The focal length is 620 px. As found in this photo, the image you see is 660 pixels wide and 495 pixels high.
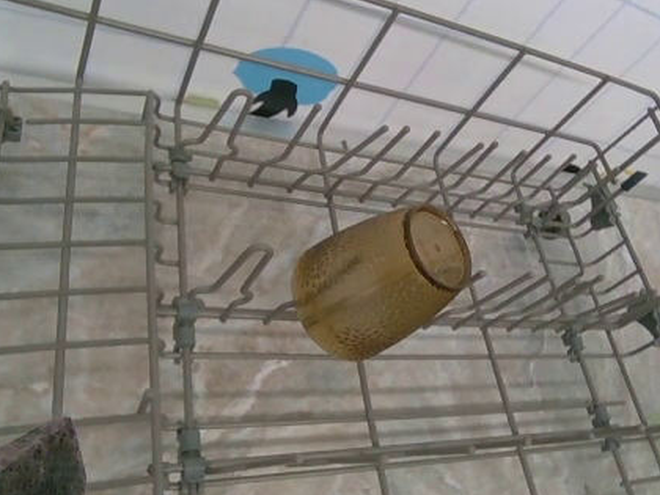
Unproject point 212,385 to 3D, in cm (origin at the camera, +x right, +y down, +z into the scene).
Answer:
(-7.0, 8.3, 37.7)

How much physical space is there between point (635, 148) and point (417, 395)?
47.4 centimetres

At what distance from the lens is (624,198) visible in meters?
0.71

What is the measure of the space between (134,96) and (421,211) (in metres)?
0.23

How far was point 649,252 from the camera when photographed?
2.207 feet

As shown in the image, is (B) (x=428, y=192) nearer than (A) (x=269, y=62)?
No

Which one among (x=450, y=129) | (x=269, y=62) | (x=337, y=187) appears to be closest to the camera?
(x=269, y=62)

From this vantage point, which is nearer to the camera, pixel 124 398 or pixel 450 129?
pixel 124 398

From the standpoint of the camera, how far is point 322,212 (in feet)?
1.61

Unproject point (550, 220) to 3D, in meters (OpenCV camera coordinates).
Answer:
(0.204, -0.025, 0.556)

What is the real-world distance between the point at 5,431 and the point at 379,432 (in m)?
0.22

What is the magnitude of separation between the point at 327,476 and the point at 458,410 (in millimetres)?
118

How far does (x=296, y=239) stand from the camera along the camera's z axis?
466 millimetres

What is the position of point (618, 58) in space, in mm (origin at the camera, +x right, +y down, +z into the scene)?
(281, -184, 579)

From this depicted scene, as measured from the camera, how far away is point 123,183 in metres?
0.43

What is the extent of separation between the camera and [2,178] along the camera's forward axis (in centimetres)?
39.2

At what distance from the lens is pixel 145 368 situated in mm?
366

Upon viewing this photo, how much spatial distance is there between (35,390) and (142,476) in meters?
0.07

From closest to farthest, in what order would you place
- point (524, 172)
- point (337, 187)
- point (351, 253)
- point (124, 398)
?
1. point (351, 253)
2. point (124, 398)
3. point (337, 187)
4. point (524, 172)

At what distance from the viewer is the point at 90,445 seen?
1.087ft

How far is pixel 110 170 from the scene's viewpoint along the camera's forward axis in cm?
42.7

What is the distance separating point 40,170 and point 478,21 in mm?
356

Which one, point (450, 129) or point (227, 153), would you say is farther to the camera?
point (450, 129)
